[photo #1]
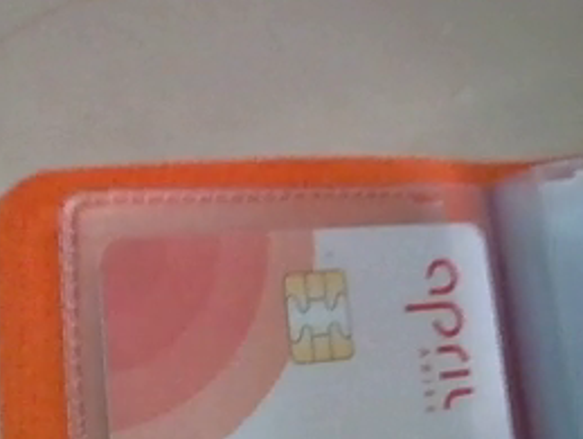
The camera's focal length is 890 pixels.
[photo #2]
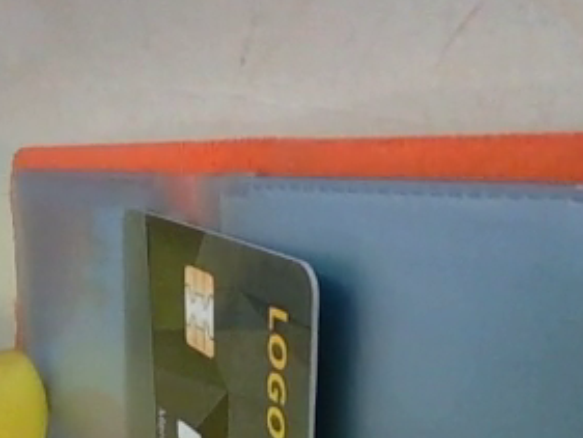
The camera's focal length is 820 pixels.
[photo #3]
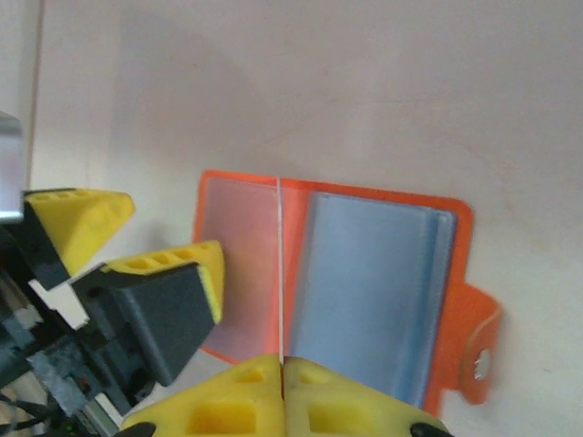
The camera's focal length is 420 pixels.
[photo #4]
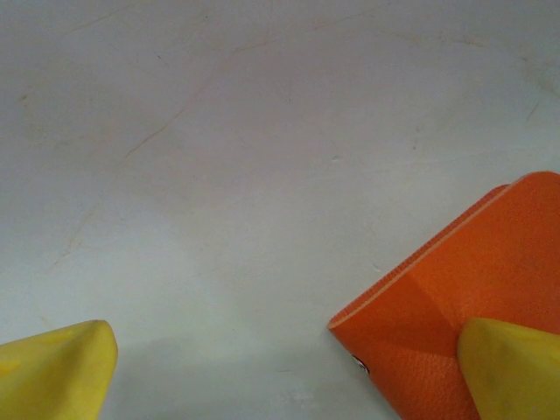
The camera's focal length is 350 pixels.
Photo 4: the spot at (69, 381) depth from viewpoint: 0.076 m
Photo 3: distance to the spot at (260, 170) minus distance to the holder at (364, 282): 0.051 m
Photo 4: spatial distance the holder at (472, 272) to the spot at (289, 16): 0.095 m
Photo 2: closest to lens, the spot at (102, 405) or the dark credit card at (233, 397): The dark credit card at (233, 397)
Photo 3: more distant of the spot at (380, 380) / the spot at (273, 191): The spot at (273, 191)
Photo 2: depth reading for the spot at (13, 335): 0.173 m
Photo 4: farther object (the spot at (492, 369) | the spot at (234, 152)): The spot at (234, 152)
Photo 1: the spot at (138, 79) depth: 0.132 m
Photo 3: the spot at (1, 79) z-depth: 0.557 m
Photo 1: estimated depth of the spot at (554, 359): 0.125 m
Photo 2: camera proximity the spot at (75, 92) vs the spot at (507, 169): The spot at (507, 169)
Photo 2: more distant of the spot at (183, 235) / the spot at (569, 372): The spot at (183, 235)
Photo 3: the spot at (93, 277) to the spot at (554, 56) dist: 0.184 m
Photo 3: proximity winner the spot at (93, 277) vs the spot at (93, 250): The spot at (93, 277)
